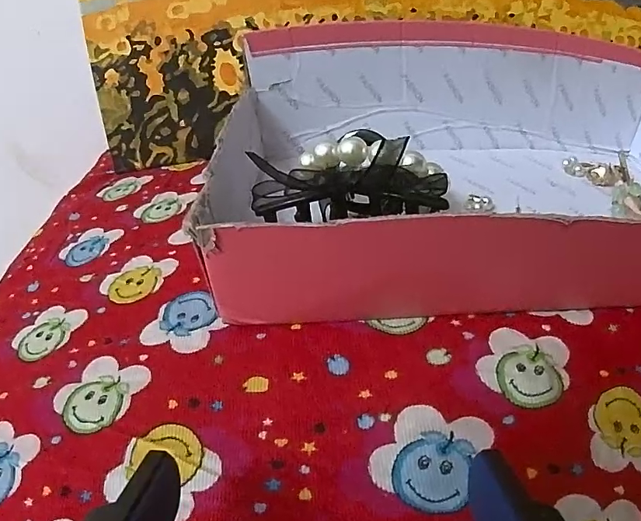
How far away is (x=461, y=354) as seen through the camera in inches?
6.54

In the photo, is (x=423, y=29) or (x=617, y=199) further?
(x=423, y=29)

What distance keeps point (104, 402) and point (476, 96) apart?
0.274 m

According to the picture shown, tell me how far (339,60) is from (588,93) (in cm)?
16.8

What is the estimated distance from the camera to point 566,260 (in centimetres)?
16.1

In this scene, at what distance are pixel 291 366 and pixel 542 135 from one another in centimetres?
24.8

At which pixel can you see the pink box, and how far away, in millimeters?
(483, 269), 166 millimeters

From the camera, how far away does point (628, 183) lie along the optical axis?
0.246m

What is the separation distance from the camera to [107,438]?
14.8 centimetres

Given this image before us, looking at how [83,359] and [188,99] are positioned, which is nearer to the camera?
[83,359]

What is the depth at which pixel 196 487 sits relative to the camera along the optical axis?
0.435 feet

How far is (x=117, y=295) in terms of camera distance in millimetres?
215

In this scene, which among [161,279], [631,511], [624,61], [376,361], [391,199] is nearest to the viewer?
[631,511]

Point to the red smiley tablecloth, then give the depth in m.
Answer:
(294, 388), 0.161 m

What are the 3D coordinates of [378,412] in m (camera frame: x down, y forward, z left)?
(0.049, 0.150, -0.019)

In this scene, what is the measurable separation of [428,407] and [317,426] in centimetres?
3.8

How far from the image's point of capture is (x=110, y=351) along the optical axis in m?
0.183

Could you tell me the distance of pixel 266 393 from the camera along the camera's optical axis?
0.160 metres

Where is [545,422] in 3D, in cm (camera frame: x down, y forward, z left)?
(5.2, 14.0, -7.6)
